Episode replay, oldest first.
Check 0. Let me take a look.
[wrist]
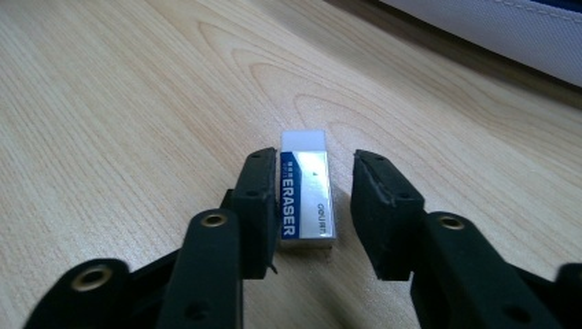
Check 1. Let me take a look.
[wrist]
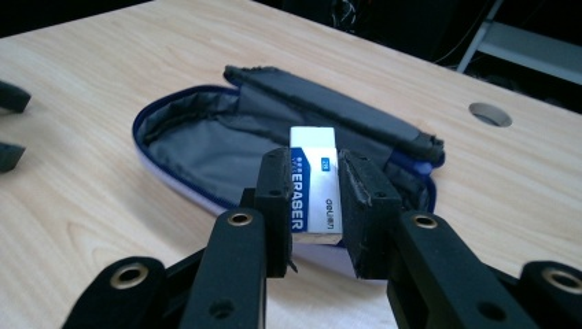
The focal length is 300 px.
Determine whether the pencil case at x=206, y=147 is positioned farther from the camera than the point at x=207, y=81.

No

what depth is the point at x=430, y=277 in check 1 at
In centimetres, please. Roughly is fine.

6 centimeters

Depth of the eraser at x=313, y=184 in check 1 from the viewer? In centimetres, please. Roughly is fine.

10 centimeters

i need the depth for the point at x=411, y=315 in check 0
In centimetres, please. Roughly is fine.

9 centimeters

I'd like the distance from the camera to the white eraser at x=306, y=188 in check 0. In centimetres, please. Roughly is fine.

9 centimeters

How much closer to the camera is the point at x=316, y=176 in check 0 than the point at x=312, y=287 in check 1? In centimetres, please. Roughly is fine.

10 centimeters

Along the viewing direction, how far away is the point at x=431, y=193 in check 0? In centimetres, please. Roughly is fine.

11 centimeters

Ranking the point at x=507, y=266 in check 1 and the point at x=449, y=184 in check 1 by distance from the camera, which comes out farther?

The point at x=449, y=184 in check 1

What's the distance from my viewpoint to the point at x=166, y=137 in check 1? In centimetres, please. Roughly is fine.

25 centimeters

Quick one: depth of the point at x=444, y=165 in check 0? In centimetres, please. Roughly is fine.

12 centimeters

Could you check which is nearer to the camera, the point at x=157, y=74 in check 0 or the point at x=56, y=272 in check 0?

The point at x=56, y=272 in check 0

